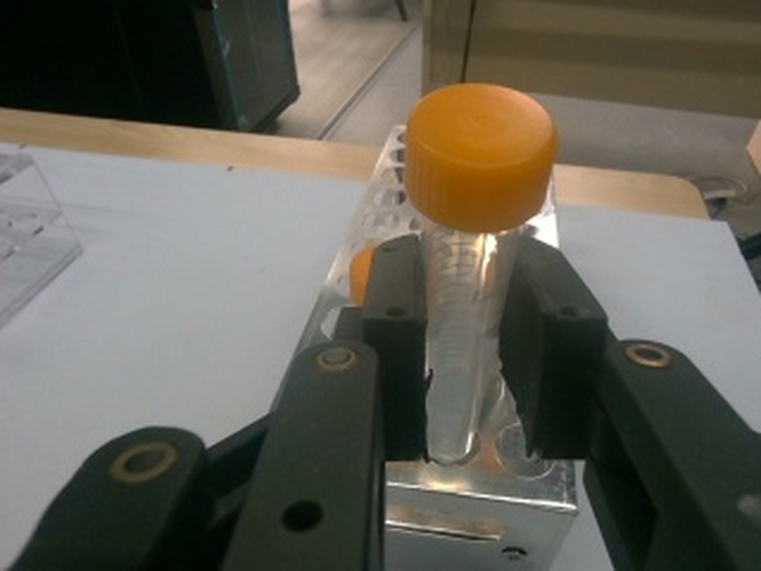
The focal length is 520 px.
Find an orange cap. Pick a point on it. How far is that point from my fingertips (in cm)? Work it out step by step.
Where the fingertips would meet: pixel (465, 315), depth ≈ 11.2 cm
Orange cap: pixel (479, 136), depth ≈ 6.2 cm
Forward = object depth − fingertip depth = 6.2 − 11.2 = -5.0 cm
Right of the fingertips ≈ -0.2 cm
Down from the fingertips ≈ -2.4 cm
Straight-line distance = √(forward² + right² + down²) = √((-5.0)² + (-0.2)² + (-2.4)²) = 5.5 cm
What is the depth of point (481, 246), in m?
0.072
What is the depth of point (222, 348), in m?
0.289
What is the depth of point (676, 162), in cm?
188.5
